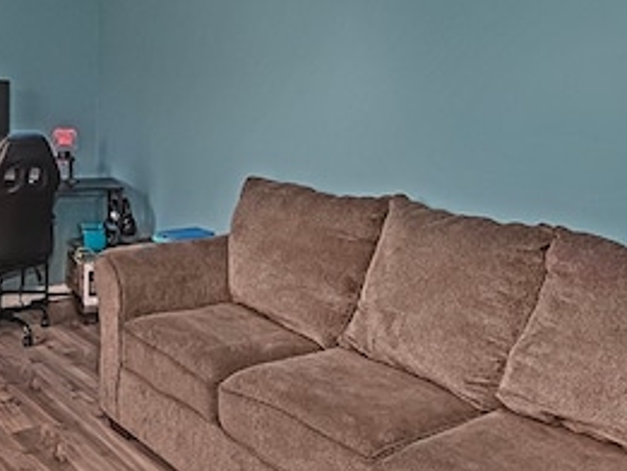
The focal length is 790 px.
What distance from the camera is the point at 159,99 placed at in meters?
4.49

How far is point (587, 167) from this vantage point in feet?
8.47

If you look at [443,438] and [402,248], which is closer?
[443,438]

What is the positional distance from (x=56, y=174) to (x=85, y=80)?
112 cm

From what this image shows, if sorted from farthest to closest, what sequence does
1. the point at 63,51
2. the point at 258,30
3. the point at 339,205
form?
the point at 63,51 > the point at 258,30 > the point at 339,205

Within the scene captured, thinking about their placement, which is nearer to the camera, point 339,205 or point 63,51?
point 339,205

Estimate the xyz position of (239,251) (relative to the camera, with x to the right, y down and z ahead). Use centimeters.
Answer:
(-32, 6, 327)

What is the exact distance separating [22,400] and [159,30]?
2223 mm

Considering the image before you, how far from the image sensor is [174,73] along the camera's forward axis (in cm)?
435

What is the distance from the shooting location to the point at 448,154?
2.98 meters

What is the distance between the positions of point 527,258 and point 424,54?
977 mm

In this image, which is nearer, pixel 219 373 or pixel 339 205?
pixel 219 373

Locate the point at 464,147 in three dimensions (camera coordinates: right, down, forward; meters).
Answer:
(0.53, -0.32, 2.92)

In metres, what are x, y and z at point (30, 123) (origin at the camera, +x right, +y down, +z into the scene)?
(-1.77, -0.70, 4.74)

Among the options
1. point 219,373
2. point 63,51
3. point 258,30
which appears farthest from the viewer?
point 63,51

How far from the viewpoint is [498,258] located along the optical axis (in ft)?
8.04

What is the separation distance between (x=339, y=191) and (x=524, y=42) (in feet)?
3.36

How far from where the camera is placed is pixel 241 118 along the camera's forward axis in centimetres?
391

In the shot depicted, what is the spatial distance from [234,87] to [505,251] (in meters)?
1.94

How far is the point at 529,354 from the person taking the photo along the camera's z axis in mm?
2226

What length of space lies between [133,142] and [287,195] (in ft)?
6.10

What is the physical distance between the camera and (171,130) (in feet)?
14.5

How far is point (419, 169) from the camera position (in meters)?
3.08
